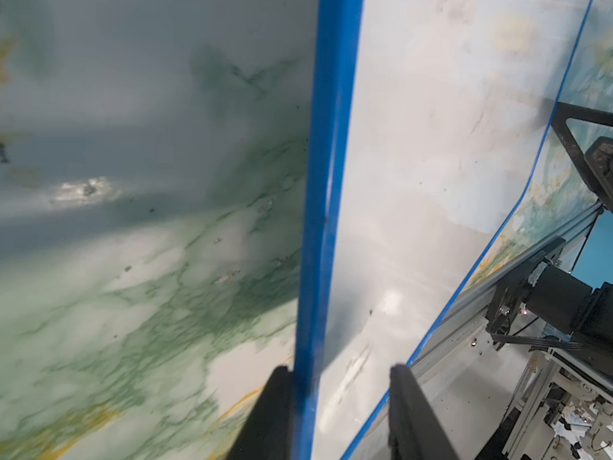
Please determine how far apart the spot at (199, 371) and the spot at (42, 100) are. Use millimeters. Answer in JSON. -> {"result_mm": 115}
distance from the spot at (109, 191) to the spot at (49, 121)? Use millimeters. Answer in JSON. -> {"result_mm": 23}
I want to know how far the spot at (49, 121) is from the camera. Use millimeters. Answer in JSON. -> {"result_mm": 90}
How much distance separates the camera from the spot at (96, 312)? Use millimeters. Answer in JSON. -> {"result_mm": 124}
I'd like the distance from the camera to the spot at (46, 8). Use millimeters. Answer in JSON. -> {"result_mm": 79}
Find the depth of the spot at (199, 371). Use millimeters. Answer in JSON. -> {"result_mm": 167}
